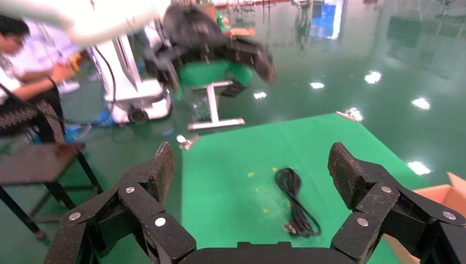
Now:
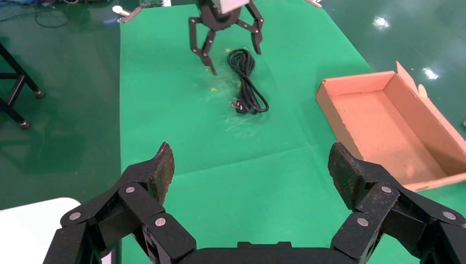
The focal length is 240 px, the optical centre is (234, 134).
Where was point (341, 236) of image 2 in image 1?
on the gripper
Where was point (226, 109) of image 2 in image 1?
[279, 232]
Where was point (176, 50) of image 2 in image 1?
[229, 172]
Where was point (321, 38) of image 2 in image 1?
[361, 150]
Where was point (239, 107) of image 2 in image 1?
[292, 231]
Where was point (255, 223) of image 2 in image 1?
out of view
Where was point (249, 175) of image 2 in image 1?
out of view
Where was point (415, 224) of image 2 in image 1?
on the gripper
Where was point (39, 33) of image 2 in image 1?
[113, 147]
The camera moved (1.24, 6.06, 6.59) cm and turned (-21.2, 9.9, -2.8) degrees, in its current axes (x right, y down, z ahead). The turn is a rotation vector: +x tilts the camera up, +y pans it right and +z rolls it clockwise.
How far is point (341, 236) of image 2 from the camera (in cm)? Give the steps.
Match in image 1: it moves with the camera, so can't triangulate
Estimated depth: about 7.5 cm
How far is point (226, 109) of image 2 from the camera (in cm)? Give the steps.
Match in image 1: (279, 232)
Lens distortion: small
Without the rotation = (279, 232) rotated by (21.2, -9.9, 2.8) degrees = (233, 138)
Parallax in y = 138 - 109 = 29 px
Pixels from centre = 138 - 134 = 4 px
Depth = (focal length * move down - pixels from centre * move ahead) / parallax = (240 * 6.06 - 4 * 6.59) / 29 = (1454.4 - 26.36) / 29 = 1428.04 / 29 = 49.2 cm
